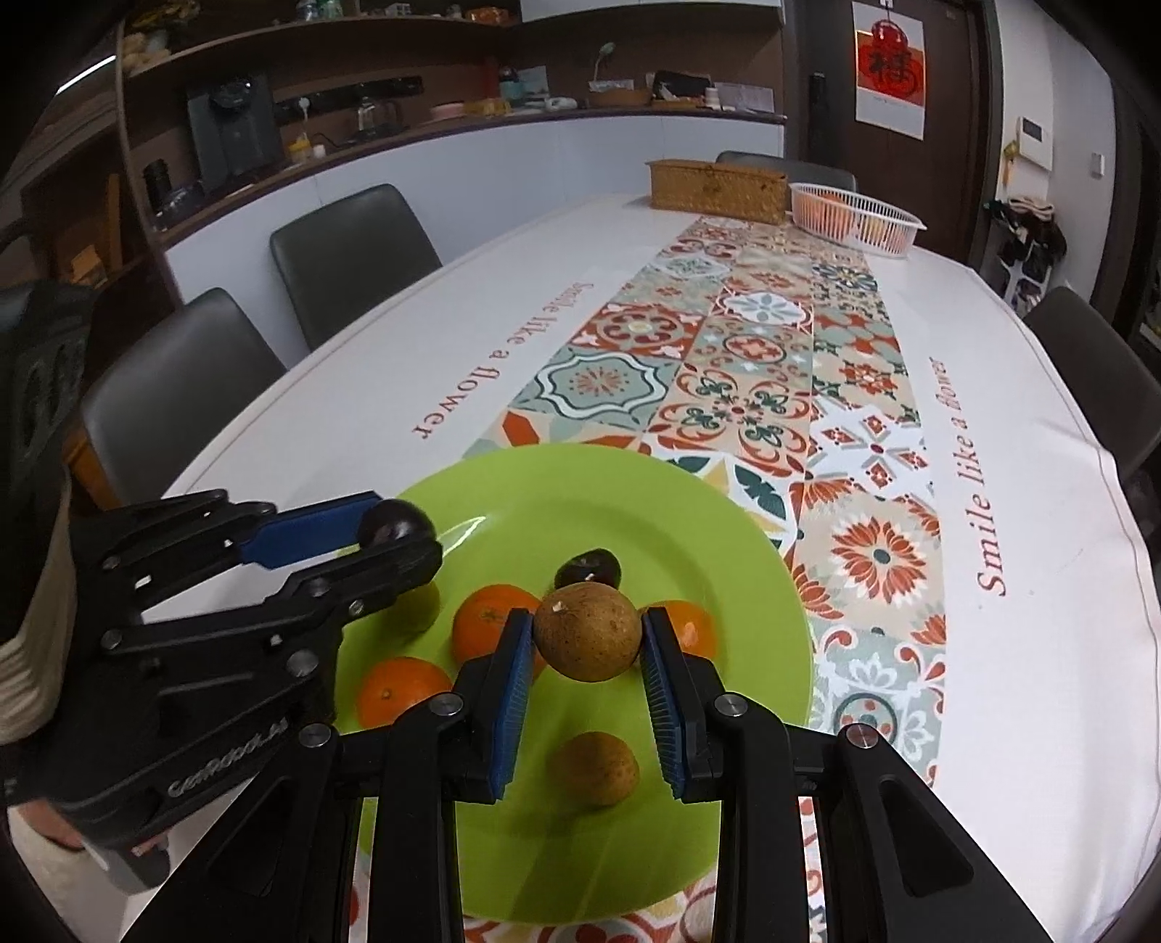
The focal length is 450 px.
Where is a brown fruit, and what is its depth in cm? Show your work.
Position in the image: (586, 629)
Endpoints: (533, 632), (641, 632)
Apparent size = 641 - 533 = 108 px
Actual size ~ 2.7 cm
Depth = focal length * actual size / apparent size = 450 * 2.7 / 108 = 11.2 cm
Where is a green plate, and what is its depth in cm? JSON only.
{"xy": [514, 512], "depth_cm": 22.3}
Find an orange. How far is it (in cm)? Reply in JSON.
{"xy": [400, 682], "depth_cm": 13.9}
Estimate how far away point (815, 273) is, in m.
0.468
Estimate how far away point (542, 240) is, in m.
0.600
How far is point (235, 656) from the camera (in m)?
0.073
